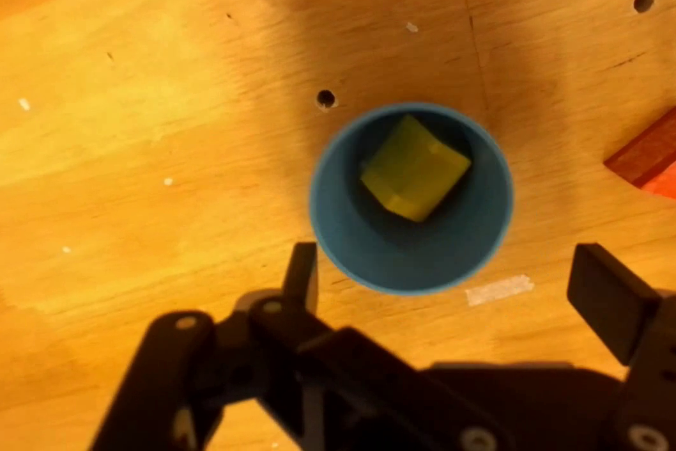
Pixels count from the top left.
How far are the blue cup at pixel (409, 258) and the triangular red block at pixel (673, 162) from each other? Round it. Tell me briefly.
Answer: My estimate is 13 cm.
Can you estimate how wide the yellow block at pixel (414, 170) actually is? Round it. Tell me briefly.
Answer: Something like 4 cm.
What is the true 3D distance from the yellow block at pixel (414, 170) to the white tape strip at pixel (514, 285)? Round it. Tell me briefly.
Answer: ~11 cm
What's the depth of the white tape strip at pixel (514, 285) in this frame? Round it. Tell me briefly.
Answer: It's roughly 28 cm from the lens.
